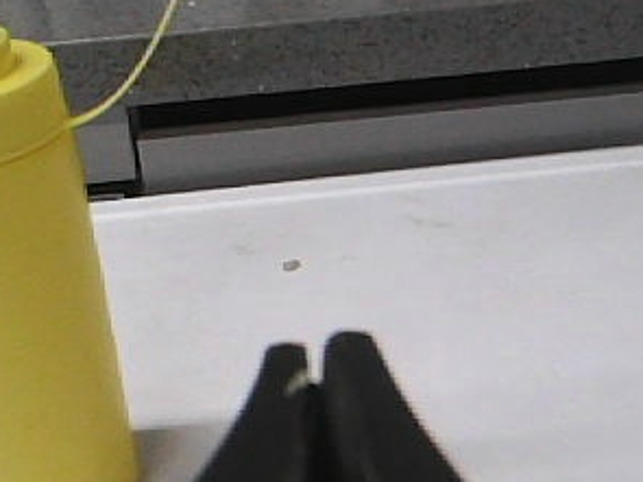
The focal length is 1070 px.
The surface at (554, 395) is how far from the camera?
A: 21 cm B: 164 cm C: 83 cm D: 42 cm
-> D: 42 cm
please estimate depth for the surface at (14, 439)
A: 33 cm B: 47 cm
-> A: 33 cm
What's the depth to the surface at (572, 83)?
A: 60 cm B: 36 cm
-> A: 60 cm
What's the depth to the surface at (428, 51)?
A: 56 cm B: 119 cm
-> A: 56 cm
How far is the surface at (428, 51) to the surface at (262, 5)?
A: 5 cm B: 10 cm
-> B: 10 cm
